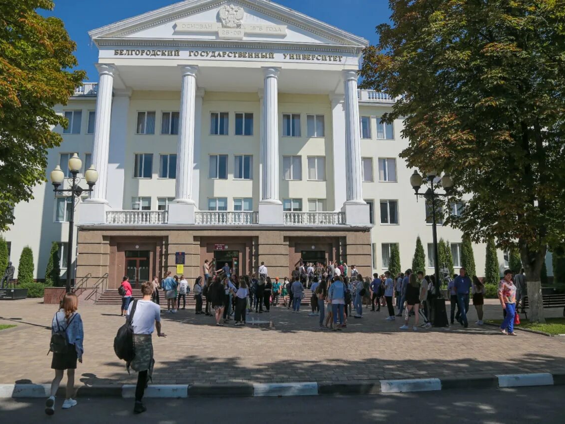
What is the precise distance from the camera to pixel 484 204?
1411 cm

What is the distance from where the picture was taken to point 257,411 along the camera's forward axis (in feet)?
20.7

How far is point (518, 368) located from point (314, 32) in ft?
91.5

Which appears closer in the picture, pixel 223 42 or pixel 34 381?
pixel 34 381

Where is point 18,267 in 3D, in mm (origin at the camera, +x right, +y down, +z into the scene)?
(-20576, 4314, 34424)

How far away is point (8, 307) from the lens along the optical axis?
75.3ft

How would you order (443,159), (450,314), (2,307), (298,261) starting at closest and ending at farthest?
(443,159)
(450,314)
(2,307)
(298,261)

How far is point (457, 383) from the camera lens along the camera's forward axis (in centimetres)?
742

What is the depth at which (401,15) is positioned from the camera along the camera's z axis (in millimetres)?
16177

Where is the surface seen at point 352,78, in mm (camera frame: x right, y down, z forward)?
(4904, -9369, 30957)

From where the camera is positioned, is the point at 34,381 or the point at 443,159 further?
the point at 443,159

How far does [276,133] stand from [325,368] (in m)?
23.1

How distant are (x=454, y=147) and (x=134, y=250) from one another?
74.5 feet

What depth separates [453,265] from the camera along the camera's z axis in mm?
36811

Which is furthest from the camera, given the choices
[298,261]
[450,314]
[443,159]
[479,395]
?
[298,261]

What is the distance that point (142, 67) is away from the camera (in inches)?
1191

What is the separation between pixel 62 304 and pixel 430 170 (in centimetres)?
1068

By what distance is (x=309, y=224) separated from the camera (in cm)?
2904

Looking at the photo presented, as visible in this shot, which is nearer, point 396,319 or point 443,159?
point 443,159

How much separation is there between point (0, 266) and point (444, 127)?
3442 cm

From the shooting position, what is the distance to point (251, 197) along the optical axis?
33.7 m

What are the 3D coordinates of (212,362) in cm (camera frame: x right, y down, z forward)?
(-142, 306, 898)

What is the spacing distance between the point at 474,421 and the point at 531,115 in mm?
9873
